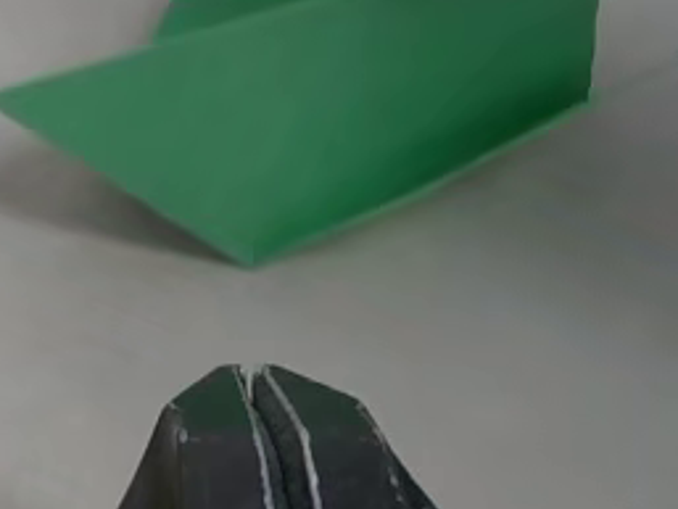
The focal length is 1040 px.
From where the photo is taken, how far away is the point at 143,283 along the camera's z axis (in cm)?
19.4

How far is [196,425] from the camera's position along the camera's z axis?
7.7 centimetres

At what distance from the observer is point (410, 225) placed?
0.225 metres

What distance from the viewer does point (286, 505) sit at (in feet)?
0.231

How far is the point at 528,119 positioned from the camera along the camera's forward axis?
0.815 feet

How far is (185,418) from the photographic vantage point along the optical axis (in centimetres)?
7.8

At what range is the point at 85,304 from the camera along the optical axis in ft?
0.613

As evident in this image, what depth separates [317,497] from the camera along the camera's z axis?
0.070 metres
